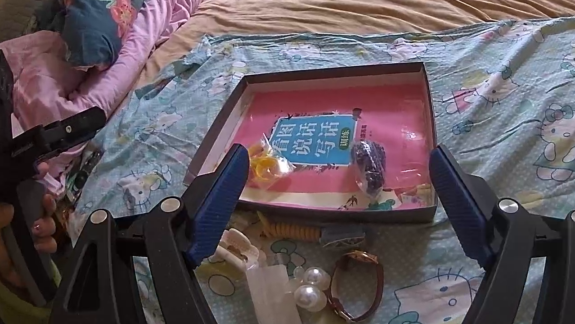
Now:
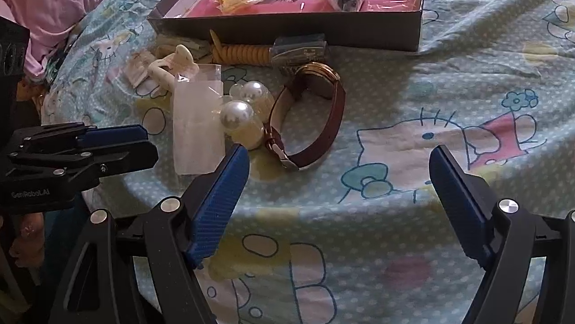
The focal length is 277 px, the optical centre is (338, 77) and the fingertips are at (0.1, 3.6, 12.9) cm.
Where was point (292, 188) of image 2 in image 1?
out of view
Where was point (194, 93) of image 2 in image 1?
[264, 277]
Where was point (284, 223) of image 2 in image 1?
out of view
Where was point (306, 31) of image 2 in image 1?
[344, 219]
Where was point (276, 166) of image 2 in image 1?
[341, 321]
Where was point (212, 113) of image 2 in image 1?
[284, 291]
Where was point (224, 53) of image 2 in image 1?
[273, 231]
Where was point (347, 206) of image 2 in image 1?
out of view
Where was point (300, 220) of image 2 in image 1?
out of view
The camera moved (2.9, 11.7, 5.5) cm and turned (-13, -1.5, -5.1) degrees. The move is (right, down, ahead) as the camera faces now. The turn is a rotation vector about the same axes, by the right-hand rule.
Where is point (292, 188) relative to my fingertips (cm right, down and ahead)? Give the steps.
Match in image 1: out of view, so can't triangulate
Depth by eye ≈ 15.5 cm
Right of the camera ≈ -2.8 cm
Down from the camera ≈ 6.6 cm
From the fingertips = (right, down, depth) − fingertips = (-2.8, 6.6, 15.5) − (0.1, 3.6, 12.9) = (-2.9, 3.0, 2.6) cm
If I closed now, would that point be between the fingertips? no
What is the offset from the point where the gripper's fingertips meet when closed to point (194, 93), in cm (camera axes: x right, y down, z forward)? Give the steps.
Match in image 1: (264, 277)
Lens distortion: too large to triangulate
Depth by eye ≈ 18.2 cm
Right of the camera ≈ -10.6 cm
Down from the camera ≈ 1.2 cm
From the fingertips = (right, down, depth) − fingertips = (-10.6, 1.2, 18.2) − (0.1, 3.6, 12.9) = (-10.7, -2.4, 5.3) cm
If I closed now, would that point be between the fingertips? no
